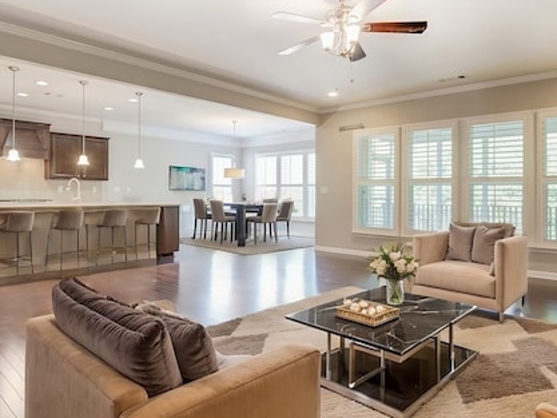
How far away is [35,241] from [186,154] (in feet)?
18.4

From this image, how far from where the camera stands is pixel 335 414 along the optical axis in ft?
7.03

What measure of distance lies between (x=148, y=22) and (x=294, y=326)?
10.6 ft

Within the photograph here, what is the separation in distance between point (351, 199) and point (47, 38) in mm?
5321

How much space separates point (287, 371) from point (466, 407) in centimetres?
147

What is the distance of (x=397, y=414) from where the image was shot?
2106 millimetres

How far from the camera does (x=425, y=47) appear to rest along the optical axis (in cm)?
483

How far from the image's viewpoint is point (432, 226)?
6782 millimetres

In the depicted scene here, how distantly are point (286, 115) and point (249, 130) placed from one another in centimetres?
327

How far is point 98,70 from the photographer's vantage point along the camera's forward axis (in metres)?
4.88

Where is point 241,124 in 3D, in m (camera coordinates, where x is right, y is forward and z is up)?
(-0.88, 9.80, 1.94)

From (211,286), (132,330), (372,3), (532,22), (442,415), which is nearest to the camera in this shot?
(132,330)

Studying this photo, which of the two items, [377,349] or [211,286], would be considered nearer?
[377,349]

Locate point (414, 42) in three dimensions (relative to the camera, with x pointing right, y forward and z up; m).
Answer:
(1.47, 4.66, 1.80)

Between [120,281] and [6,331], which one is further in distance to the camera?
[120,281]

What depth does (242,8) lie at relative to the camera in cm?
384

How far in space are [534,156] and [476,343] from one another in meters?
3.70

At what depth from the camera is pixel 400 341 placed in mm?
2236

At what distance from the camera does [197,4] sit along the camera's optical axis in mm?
3767

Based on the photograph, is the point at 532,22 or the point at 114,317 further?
the point at 532,22

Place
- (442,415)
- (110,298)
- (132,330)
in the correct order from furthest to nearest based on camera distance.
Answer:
(442,415)
(110,298)
(132,330)

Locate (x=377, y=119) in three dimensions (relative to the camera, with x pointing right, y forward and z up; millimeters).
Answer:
(1730, 7461, 1556)

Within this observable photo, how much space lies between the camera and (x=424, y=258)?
4328 millimetres
